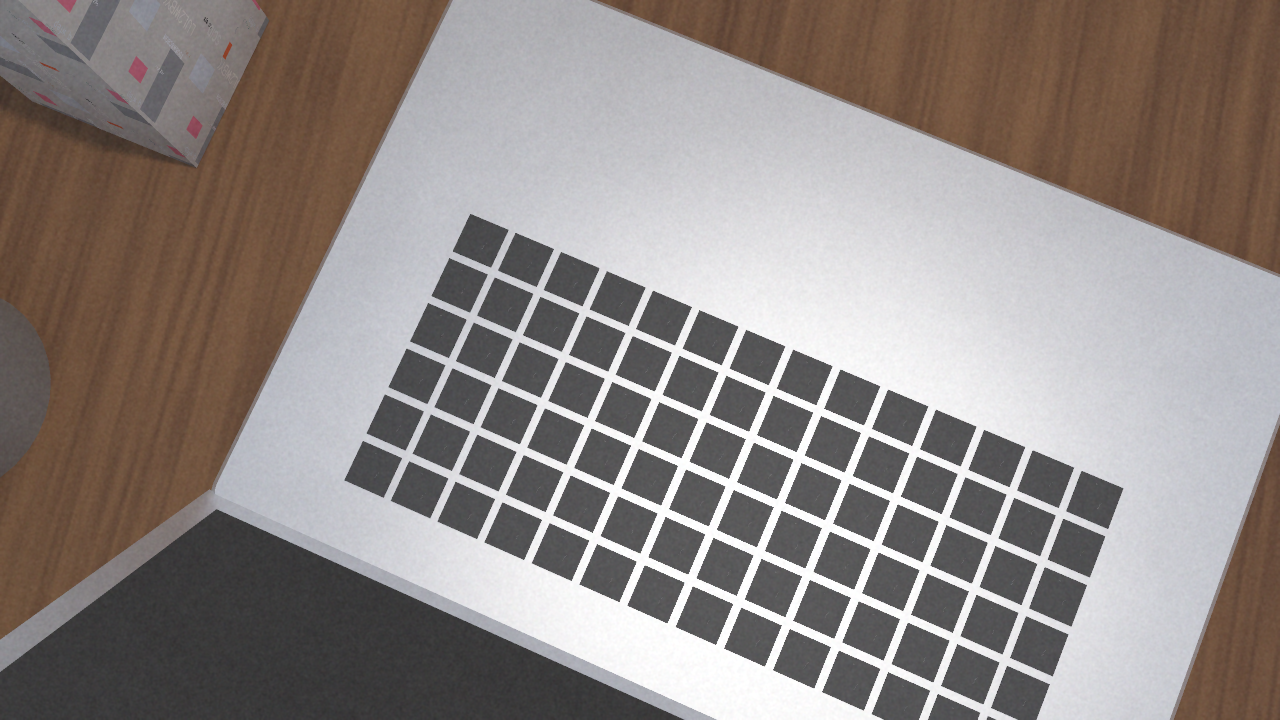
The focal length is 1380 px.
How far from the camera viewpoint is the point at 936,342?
1.689ft

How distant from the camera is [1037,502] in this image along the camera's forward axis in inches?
19.82

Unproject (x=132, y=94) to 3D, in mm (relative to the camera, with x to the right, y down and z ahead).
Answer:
(-175, -92, 476)

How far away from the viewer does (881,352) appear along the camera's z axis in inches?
20.26

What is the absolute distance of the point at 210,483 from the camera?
0.523 m

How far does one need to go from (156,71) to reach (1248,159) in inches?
16.19

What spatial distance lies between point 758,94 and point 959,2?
0.305 ft

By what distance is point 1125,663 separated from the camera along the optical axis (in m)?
0.493

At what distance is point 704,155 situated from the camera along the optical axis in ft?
1.738

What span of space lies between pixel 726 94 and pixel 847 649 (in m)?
0.214

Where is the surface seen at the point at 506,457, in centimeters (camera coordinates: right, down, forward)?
(-4.9, 3.6, 50.9)

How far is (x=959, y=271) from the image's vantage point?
52.0 centimetres

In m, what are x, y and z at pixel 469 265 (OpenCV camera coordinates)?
(-0.065, -0.036, 0.524)

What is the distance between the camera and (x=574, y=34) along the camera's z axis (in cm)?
54.0

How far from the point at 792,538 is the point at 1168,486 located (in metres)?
0.139

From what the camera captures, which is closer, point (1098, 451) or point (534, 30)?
point (1098, 451)

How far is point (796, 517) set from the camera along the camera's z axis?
503 mm

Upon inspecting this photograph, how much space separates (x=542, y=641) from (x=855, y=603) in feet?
0.374

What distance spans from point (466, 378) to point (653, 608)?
110mm
